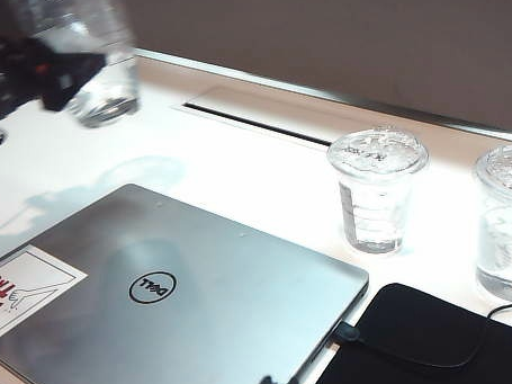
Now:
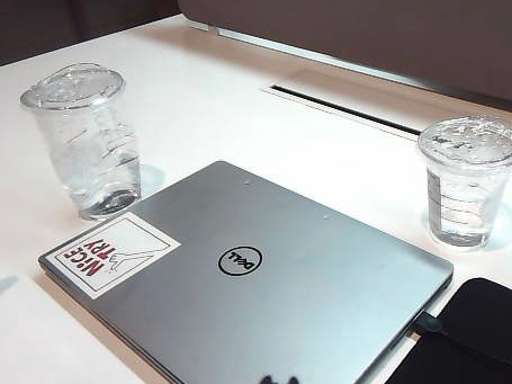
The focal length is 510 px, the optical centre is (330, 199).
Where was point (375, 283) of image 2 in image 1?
[293, 297]
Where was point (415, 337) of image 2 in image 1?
[335, 347]
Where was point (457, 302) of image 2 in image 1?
[373, 309]
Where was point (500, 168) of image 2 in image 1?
[405, 176]
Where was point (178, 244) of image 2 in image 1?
[84, 275]
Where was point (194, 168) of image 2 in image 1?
[101, 193]
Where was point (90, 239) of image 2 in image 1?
out of view
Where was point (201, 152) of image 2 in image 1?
[109, 176]
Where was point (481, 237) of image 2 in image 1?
[394, 242]
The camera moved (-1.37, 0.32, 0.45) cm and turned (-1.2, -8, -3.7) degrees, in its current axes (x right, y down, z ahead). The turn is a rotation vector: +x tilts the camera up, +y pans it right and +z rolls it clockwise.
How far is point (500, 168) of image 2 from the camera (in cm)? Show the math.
Match in image 1: (405, 176)
Lens distortion: small
Without the rotation = (405, 176) rotated by (1.2, 8, 3.7) degrees = (482, 172)
Disparity in x = 482 − 500 = -18 px
Pixels from centre = 482 − 330 = 152 px
Depth = (focal length × move right − pixels from centre × move ahead) / disparity = (510 × (-1.37) − 152 × 0.45) / (-18) = (-698.7 − 68.4) / (-18) = -767.1 / (-18) = 42.6 cm
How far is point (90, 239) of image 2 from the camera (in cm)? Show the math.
Match in image 1: out of view, so can't triangulate
Estimated depth ≈ 50.7 cm
